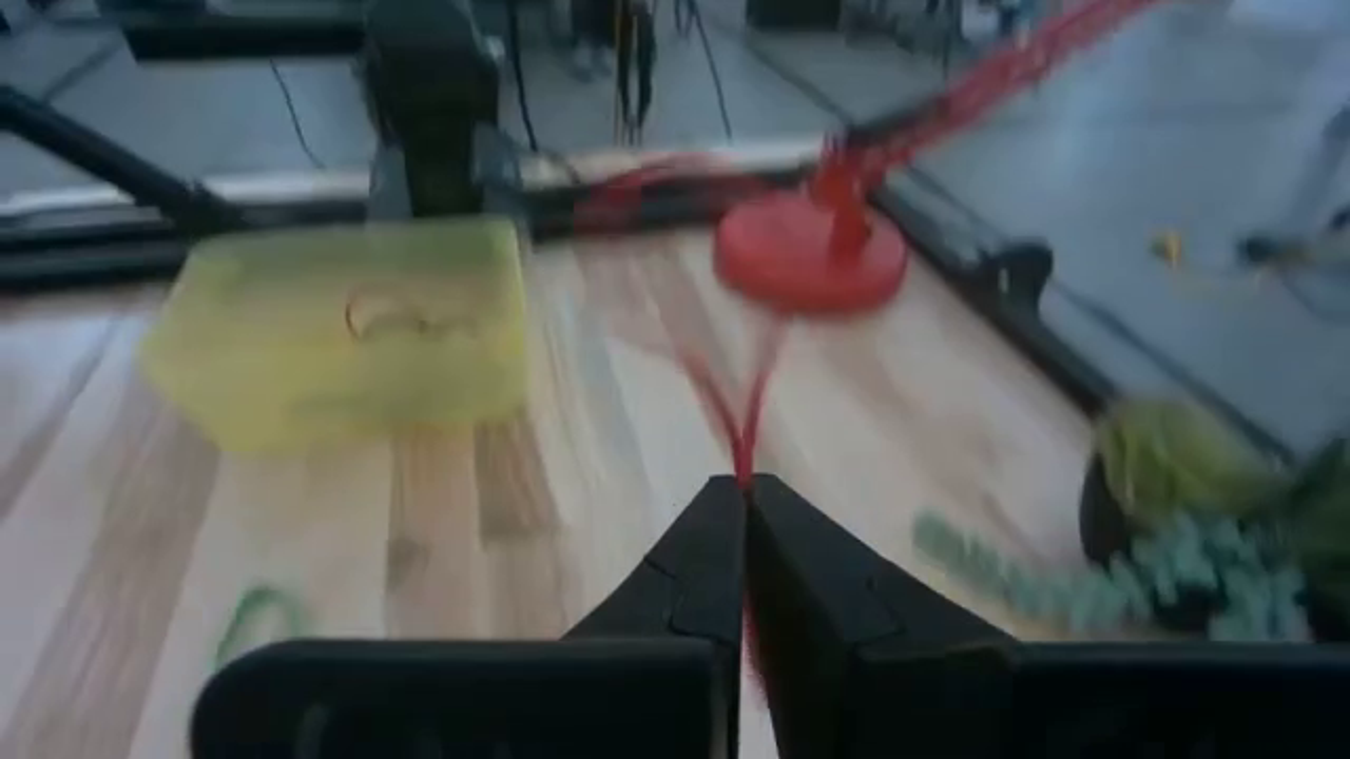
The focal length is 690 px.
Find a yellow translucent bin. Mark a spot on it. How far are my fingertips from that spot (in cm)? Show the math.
Where the fingertips would meet: pixel (745, 500), depth ≈ 10.9 cm
Yellow translucent bin: pixel (292, 296), depth ≈ 42.7 cm
Ahead = object depth − fingertip depth = 42.7 − 10.9 = 31.8 cm
Right of the fingertips ≈ -25.3 cm
Down from the fingertips ≈ -7.3 cm
Straight-line distance = √(ahead² + right² + down²) = √(31.8² + (-25.3)² + (-7.3)²) = 41.3 cm
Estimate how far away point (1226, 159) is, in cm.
305.2
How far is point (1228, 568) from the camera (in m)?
0.26
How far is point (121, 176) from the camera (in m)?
0.44
